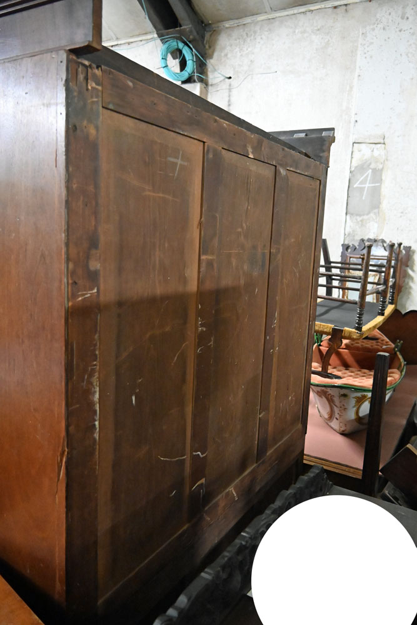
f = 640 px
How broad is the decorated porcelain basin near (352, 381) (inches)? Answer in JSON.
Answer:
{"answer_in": 18.5}
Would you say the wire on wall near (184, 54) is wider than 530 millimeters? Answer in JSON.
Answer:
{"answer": false}
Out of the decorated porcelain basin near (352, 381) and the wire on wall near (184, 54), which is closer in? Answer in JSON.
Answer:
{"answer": "decorated porcelain basin"}
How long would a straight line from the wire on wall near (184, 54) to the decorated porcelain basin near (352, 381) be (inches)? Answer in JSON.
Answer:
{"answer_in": 119.2}
